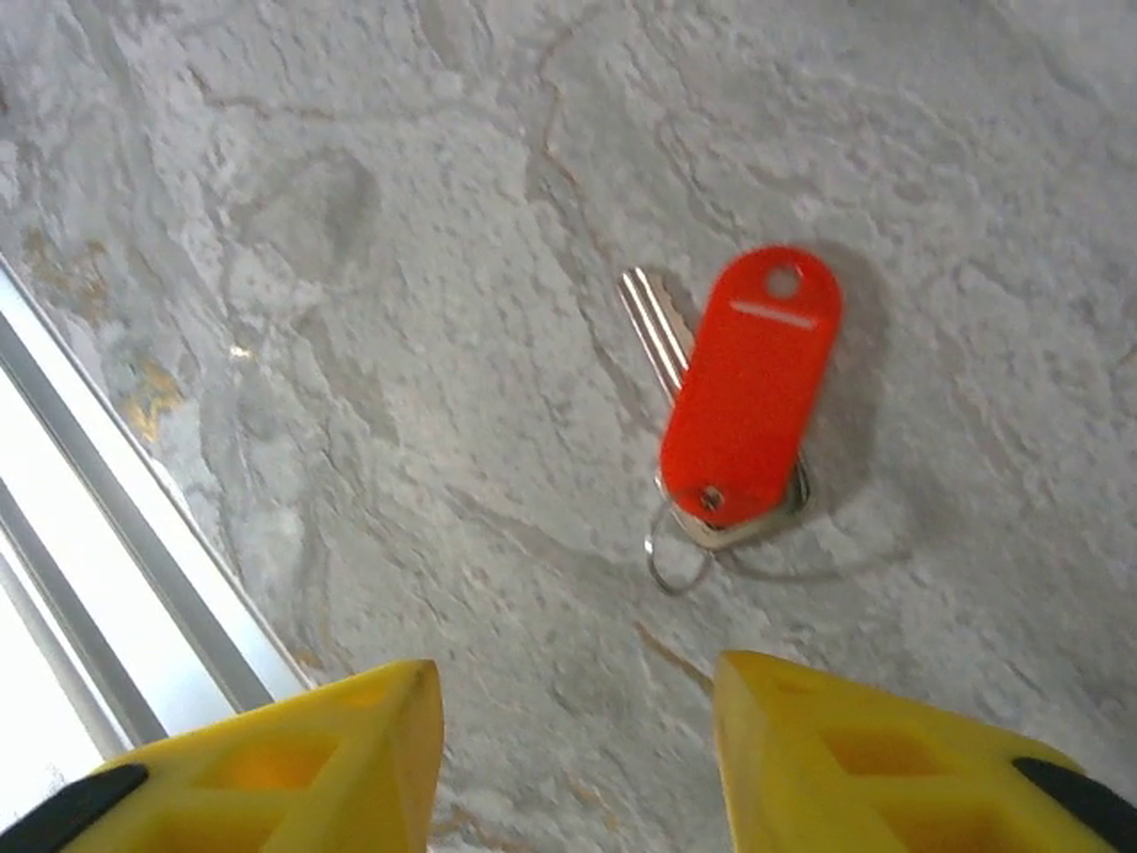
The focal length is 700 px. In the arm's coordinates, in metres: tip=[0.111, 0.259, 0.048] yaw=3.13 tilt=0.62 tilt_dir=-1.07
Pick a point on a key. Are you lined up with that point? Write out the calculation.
Key: pixel (747, 382)
Where the gripper would land if it went straight down: (640, 639)
Gap right in the picture ≈ 0.021 m
Gap up in the picture ≈ 0.045 m
Picture right, in the arm's axes = (cos(yaw), sin(yaw)) = (cos(3.13), sin(3.13)) = (-1.000, 0.012)
Picture up, in the arm's axes = (-sin(yaw), cos(yaw)) = (-0.012, -1.000)
Move = gap right × picture right + gap up × picture up = 0.021 × (-1.000, 0.012) + 0.045 × (-0.012, -1.000) = (-0.022, -0.045) m
Target = tip + move = (0.111, 0.259) + (-0.022, -0.045) = (0.089, 0.214) m
Length of the move = √((-0.022)² + (-0.045)²) = 0.050 m
Lined up (within 0.02 m)? 0.050 ≥ 0.02, so no
